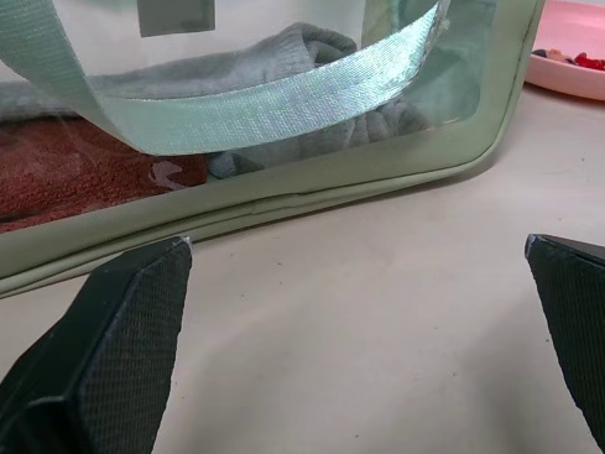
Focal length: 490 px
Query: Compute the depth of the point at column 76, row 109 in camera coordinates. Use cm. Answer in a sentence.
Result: The point at column 76, row 109 sits about 13.1cm away.
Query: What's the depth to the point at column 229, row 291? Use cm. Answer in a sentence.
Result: The camera is 17.3cm from the point at column 229, row 291.
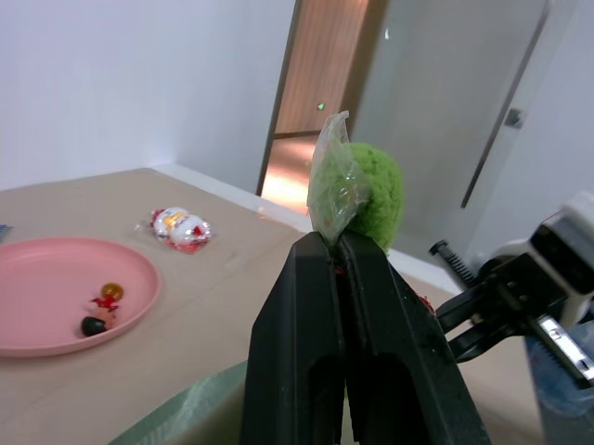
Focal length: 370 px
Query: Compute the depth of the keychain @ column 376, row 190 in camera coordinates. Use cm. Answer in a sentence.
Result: The keychain @ column 376, row 190 sits about 9.3cm away.
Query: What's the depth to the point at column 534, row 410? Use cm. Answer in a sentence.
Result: The camera is 39.6cm from the point at column 534, row 410.
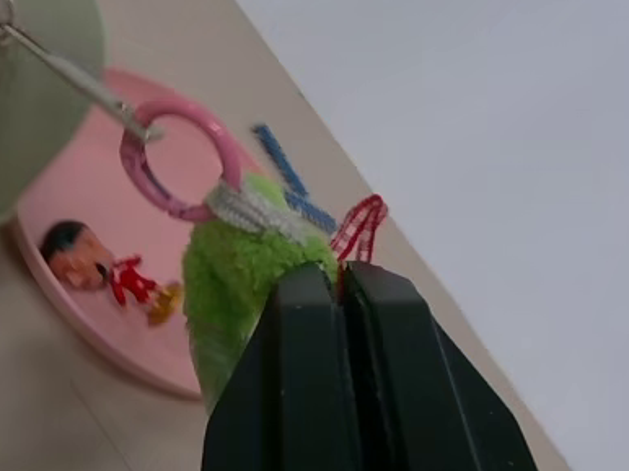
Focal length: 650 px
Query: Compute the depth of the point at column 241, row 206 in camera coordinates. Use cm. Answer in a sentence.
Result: The point at column 241, row 206 sits about 10.9cm away.
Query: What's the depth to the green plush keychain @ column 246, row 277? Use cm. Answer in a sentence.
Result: The camera is 10.5cm from the green plush keychain @ column 246, row 277.
